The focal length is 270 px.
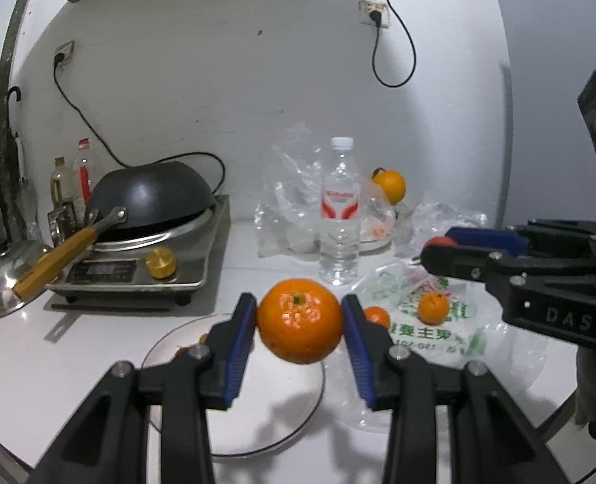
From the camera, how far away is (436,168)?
0.752m

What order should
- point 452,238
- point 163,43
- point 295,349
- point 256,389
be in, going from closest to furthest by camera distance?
1. point 295,349
2. point 452,238
3. point 256,389
4. point 163,43

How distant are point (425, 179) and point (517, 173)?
306 millimetres

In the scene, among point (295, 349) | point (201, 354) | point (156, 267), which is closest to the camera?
point (201, 354)

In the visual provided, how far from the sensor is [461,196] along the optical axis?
0.799m

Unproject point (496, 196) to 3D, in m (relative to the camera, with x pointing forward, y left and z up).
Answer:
(0.817, -0.774, 0.173)

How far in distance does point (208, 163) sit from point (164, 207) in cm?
28.7

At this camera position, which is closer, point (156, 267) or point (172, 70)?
point (156, 267)

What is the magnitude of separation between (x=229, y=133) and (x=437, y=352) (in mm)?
665

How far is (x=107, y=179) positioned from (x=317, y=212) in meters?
0.413

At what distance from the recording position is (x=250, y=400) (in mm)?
215

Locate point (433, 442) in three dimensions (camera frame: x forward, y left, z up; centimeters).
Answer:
(4.3, -3.1, -4.7)

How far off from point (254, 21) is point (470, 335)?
83.9 centimetres

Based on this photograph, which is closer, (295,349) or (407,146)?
(295,349)

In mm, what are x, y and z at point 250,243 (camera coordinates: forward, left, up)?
(587, 105, -3)

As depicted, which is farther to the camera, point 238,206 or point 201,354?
point 238,206

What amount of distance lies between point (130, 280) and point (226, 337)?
0.286 meters

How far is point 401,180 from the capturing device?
2.107 feet

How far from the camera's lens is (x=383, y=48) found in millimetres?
598

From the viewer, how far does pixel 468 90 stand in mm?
659

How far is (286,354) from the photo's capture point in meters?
0.105

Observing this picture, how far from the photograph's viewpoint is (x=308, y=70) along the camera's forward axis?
1.998 feet

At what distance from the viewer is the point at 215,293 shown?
1.310 feet
